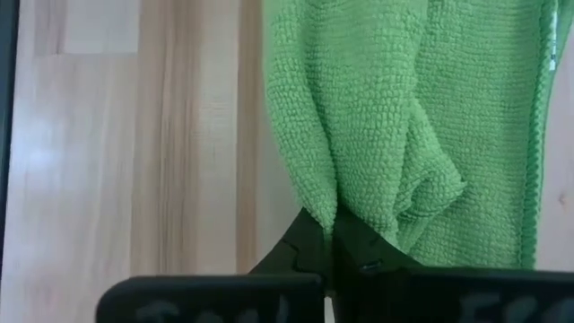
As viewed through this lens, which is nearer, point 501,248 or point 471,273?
point 471,273

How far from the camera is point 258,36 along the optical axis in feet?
0.358

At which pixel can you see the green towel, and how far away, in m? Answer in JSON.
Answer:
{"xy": [404, 117], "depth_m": 0.095}

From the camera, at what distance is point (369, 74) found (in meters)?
0.096

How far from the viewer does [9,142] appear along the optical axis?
0.369 feet

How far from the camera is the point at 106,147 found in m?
0.109

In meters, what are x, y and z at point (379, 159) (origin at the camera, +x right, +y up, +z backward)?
(0.029, 0.001, -0.093)

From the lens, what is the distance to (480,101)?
11.2 centimetres

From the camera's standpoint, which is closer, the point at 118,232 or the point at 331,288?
the point at 331,288

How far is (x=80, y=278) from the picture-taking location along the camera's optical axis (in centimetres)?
10.7

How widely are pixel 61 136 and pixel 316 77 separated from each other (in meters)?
0.099

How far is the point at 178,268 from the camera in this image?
106mm

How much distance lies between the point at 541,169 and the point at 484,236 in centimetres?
3.2

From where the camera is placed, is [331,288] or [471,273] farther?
[331,288]

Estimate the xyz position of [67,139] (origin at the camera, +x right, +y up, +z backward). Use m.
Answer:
(-0.084, 0.009, -0.109)

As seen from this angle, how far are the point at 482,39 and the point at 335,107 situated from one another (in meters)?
0.069

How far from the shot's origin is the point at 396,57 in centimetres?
9.5

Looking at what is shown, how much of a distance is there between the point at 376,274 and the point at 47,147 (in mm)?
124
